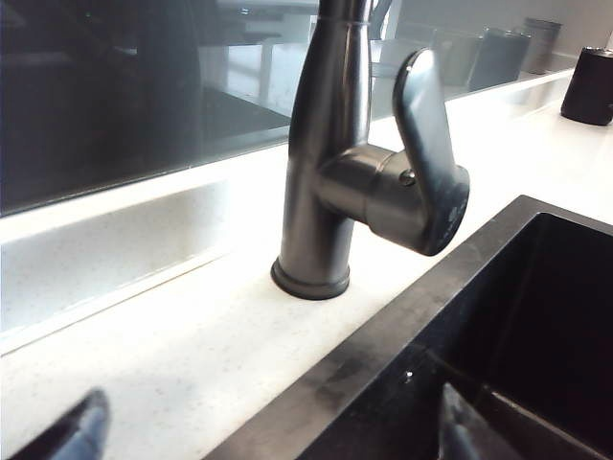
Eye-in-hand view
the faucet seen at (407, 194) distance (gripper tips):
111 mm
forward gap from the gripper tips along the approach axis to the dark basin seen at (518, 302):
265 mm
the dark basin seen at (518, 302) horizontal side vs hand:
Right
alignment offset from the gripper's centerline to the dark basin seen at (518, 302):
Right by 199 mm; down by 179 mm
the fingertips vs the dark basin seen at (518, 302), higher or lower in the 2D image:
Lower
